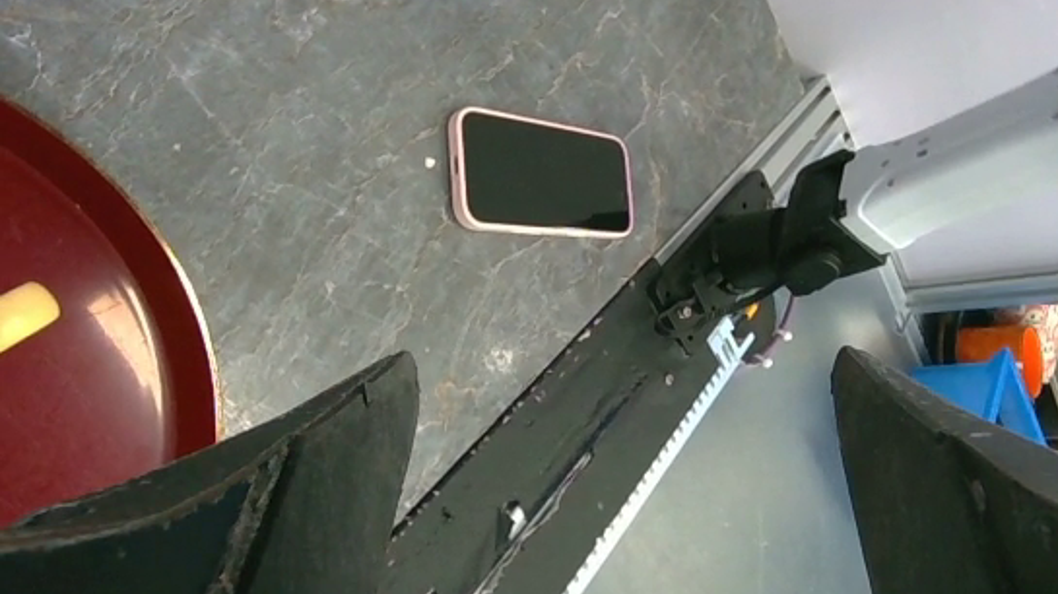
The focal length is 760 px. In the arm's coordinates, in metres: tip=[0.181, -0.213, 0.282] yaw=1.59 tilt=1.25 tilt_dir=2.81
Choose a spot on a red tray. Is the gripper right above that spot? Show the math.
Red tray: pixel (109, 393)
Going straight down, the gripper lands at: (199, 394)
Error right in the image ≈ -0.030 m
Error up in the image ≈ 0.001 m
Image right, in the arm's axes = (cos(yaw), sin(yaw)) = (cos(1.59), sin(1.59)) = (-0.019, 1.000)
Image up, in the arm's axes = (-sin(yaw), cos(yaw)) = (-1.000, -0.019)
Move = error right × image right + error up × image up = -0.030 × (-0.019, 1.000) + 0.001 × (-1.000, -0.019) = (0.000, -0.030) m
Target = tip + move = (0.181, -0.213) + (0.000, -0.030) = (0.181, -0.243) m
Length of the move = √(0.000² + (-0.030)²) = 0.030 m
Lined up (within 0.02 m)? 0.030 ≥ 0.02, so no
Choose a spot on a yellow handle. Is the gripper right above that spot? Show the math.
Yellow handle: pixel (28, 307)
Going straight down, the gripper lands at: (199, 394)
Error right in the image ≈ -0.073 m
Error up in the image ≈ 0.021 m
Image right, in the arm's axes = (cos(yaw), sin(yaw)) = (cos(1.59), sin(1.59)) = (-0.019, 1.000)
Image up, in the arm's axes = (-sin(yaw), cos(yaw)) = (-1.000, -0.019)
Move = error right × image right + error up × image up = -0.073 × (-0.019, 1.000) + 0.021 × (-1.000, -0.019) = (-0.020, -0.073) m
Target = tip + move = (0.181, -0.213) + (-0.020, -0.073) = (0.161, -0.286) m
Length of the move = √((-0.020)² + (-0.073)²) = 0.076 m
Lined up (within 0.02 m)? 0.076 ≥ 0.02, so no
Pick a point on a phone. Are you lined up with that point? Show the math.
Phone: pixel (529, 175)
Going straight down, the gripper lands at: (199, 394)
Error right in the image ≈ 0.184 m
Error up in the image ≈ 0.145 m
Image right, in the arm's axes = (cos(yaw), sin(yaw)) = (cos(1.59), sin(1.59)) = (-0.019, 1.000)
Image up, in the arm's axes = (-sin(yaw), cos(yaw)) = (-1.000, -0.019)
Move = error right × image right + error up × image up = 0.184 × (-0.019, 1.000) + 0.145 × (-1.000, -0.019) = (-0.148, 0.181) m
Target = tip + move = (0.181, -0.213) + (-0.148, 0.181) = (0.033, -0.032) m
Length of the move = √((-0.148)² + 0.181²) = 0.234 m
Lined up (within 0.02 m)? 0.234 ≥ 0.02, so no
